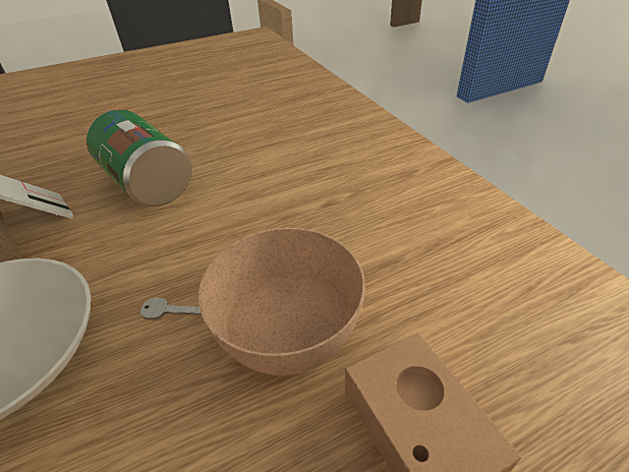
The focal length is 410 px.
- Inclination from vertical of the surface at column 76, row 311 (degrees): 46 deg
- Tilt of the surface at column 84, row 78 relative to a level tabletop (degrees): 0 deg
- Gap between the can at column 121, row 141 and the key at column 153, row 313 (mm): 124 millimetres
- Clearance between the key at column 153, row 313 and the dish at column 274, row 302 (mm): 18 millimetres
